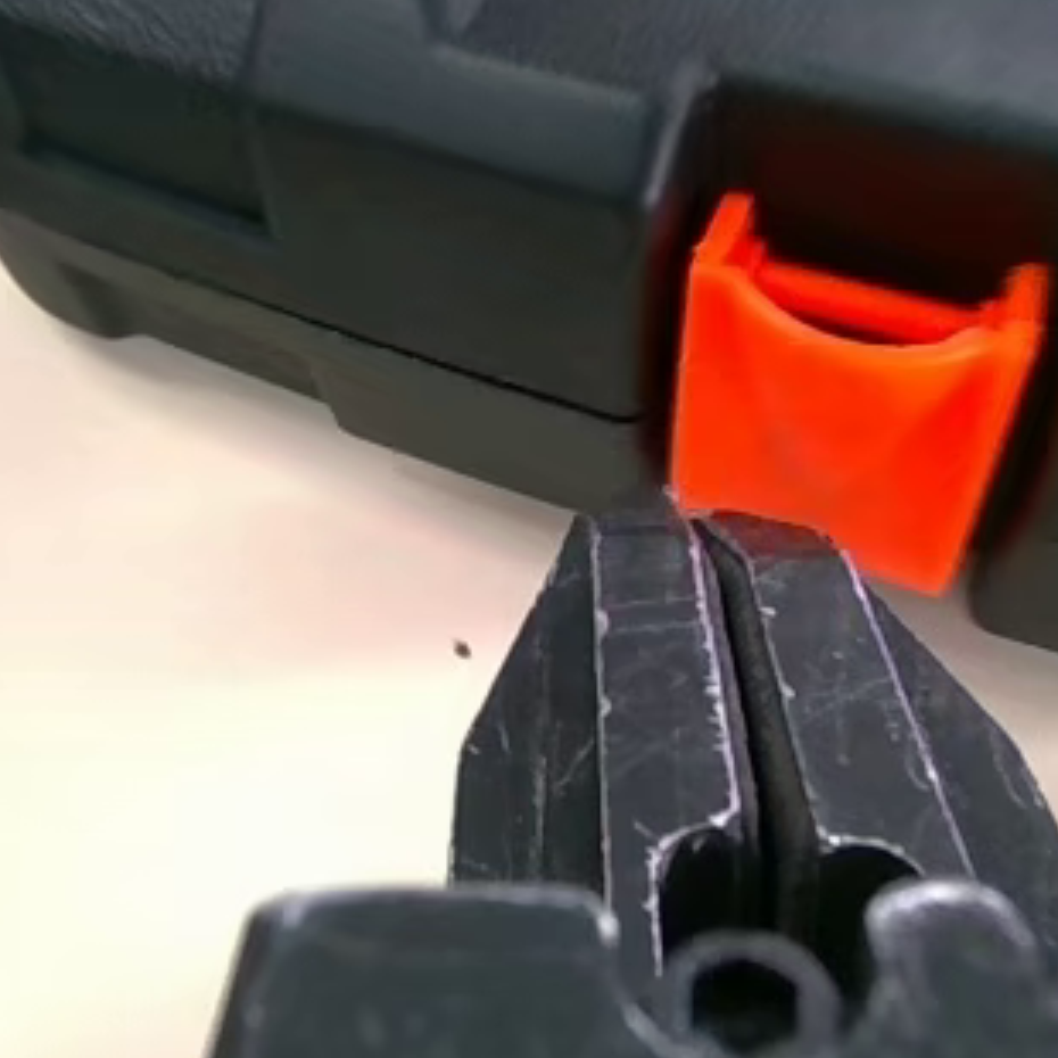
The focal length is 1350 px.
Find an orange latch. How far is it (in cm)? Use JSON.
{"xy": [841, 407], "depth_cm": 11.1}
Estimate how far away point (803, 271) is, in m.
0.11
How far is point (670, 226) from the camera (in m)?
0.11
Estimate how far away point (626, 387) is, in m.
0.13
